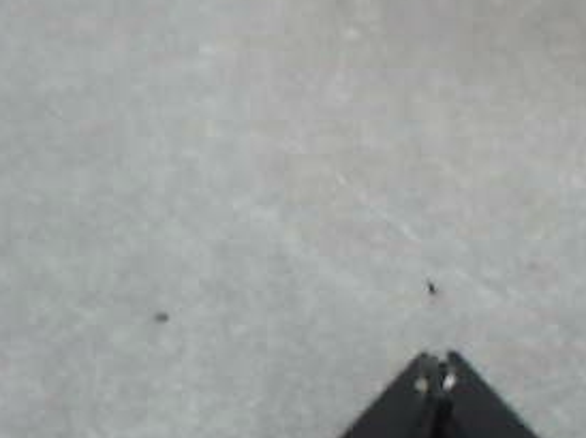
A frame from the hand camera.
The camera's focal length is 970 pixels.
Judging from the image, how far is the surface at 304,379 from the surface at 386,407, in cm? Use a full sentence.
A straight line from the surface at 304,379 to the surface at 386,407 would be 13.2 cm long.

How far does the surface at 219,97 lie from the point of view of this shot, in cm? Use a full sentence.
The z-distance from the camera to the surface at 219,97 is 33.8 cm.

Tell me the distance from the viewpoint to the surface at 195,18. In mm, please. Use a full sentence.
The surface at 195,18 sits 379 mm from the camera.

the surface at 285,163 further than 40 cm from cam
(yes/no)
no

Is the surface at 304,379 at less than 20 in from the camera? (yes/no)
yes

